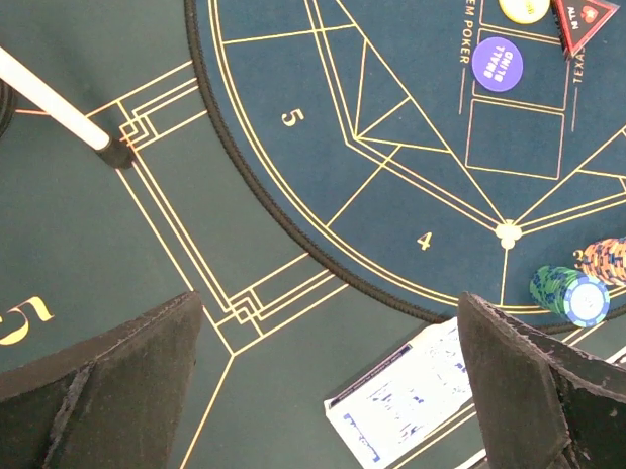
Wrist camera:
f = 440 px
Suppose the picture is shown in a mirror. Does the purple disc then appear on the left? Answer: yes
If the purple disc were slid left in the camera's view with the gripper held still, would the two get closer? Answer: yes
